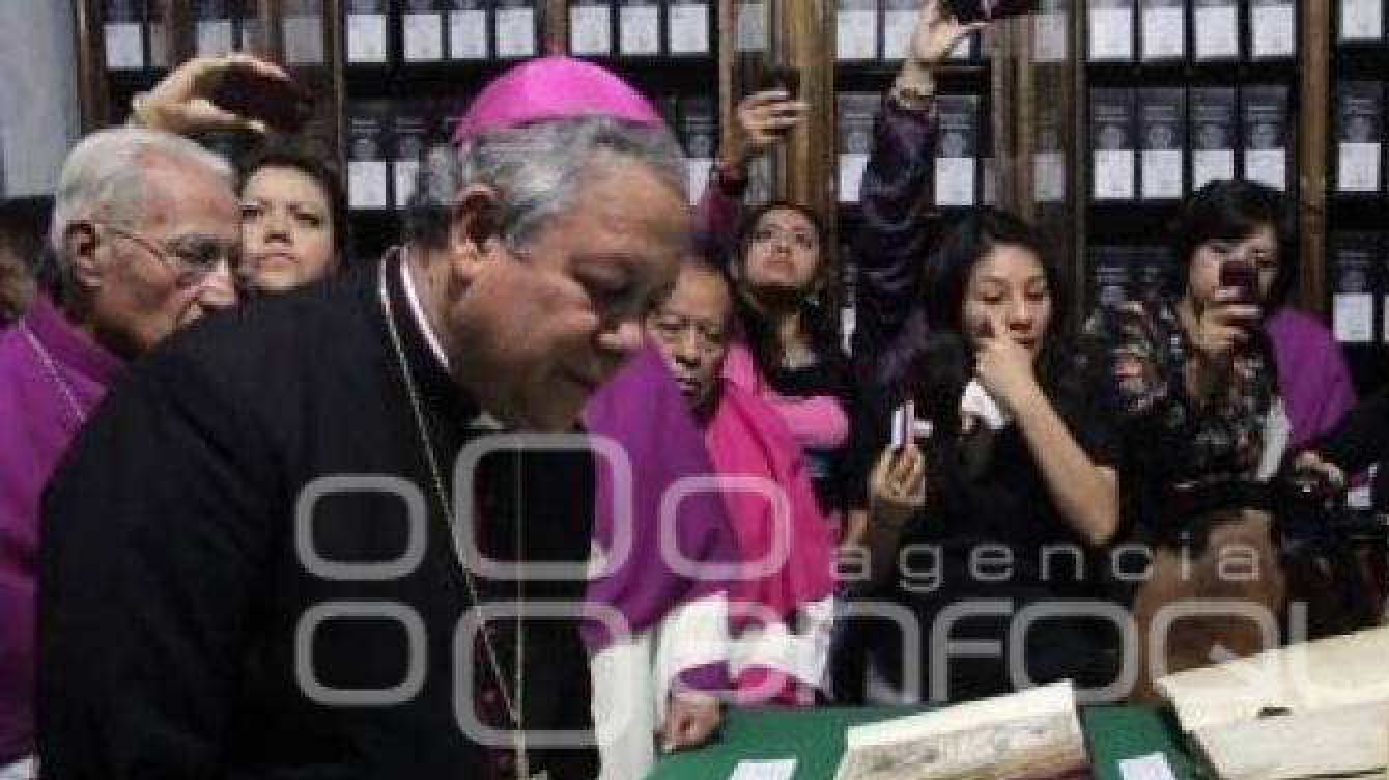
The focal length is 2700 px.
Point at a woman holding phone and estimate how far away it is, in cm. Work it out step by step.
Position in the image: (1213, 422)
Endpoints: (1188, 666), (1234, 181)
Apparent size = √((1234 - 1188)² + (666 - 181)²) = 487 px
True size ≈ 68.9 cm
Depth = focal length · true size / apparent size = 2700 · 68.9 / 487 = 382.0 cm
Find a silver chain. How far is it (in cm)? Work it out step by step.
Position in the image: (459, 552)
Endpoints: (384, 266), (525, 772)
Apparent size = √((525 - 384)² + (772 - 266)²) = 525 px
True size ≈ 51.5 cm
Depth = focal length · true size / apparent size = 2700 · 51.5 / 525 = 264.9 cm
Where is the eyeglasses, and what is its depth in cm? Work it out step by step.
Position in the image: (185, 254)
Endpoints: (96, 223), (237, 266)
Apparent size = √((237 - 96)² + (266 - 223)²) = 147 px
True size ≈ 17.2 cm
Depth = focal length · true size / apparent size = 2700 · 17.2 / 147 = 315.9 cm
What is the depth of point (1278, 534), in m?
3.724
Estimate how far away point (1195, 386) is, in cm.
382.3
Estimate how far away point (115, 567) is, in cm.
235.4
